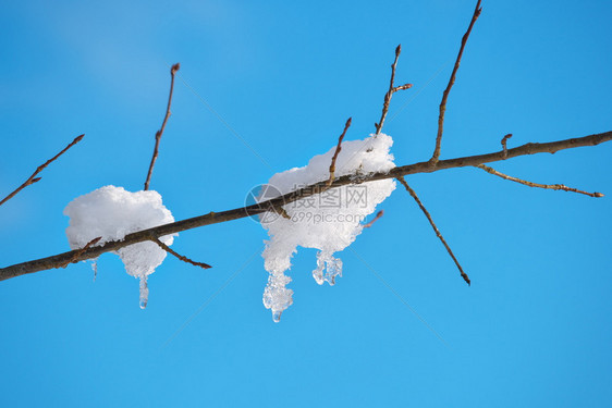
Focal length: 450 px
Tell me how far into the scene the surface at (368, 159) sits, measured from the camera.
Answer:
0.236 metres
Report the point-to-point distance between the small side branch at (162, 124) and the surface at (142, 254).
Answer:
0.082 metres
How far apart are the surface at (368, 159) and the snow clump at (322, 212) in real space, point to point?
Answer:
0.042 metres
